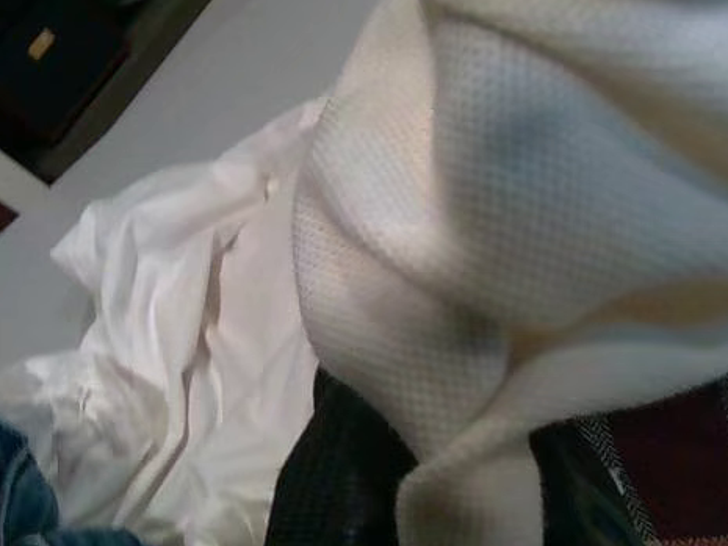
### the depth at the surface at (326, 313) (metres)? Leave out the unit.
0.059

### Any idea how far the surface at (501, 294) is from the surface at (205, 208) (metres)? Leave out the unit.
0.319

### Checking: how far is the surface at (368, 512) from my camera right now (metres)? Leave out the unit.
0.058

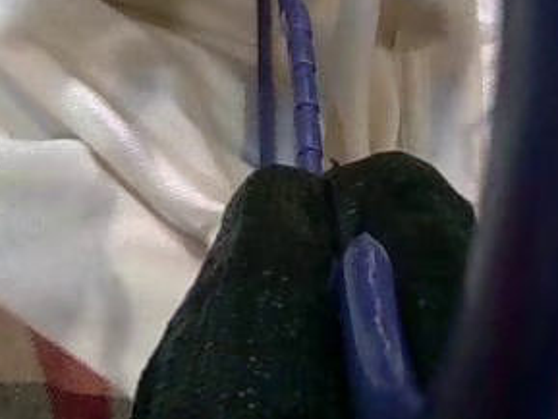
### the depth at the surface at (85, 143) (metres)? Leave out the unit.
0.182

### Any idea how far the surface at (383, 309) is from the surface at (433, 263) (metres)? Leave out the unit.
0.006

### Checking: how far is the surface at (383, 309) from my camera right now (metres)? Leave out the unit.
0.064

